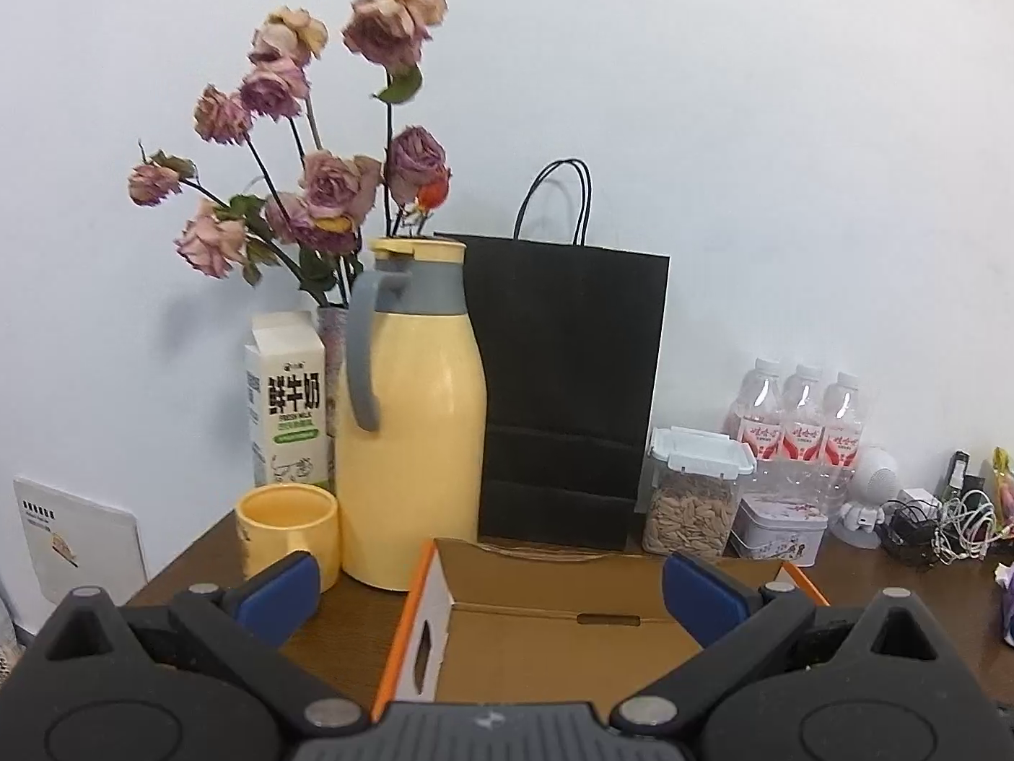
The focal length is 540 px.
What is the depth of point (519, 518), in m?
0.608
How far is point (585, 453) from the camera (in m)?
0.581
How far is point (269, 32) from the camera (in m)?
0.381
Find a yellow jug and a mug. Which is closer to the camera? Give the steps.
Yellow jug: at (413, 394), depth ≈ 43.8 cm
Mug: at (281, 505), depth ≈ 49.8 cm
Compare the depths: 43.8 < 49.8
Closer to the camera: yellow jug
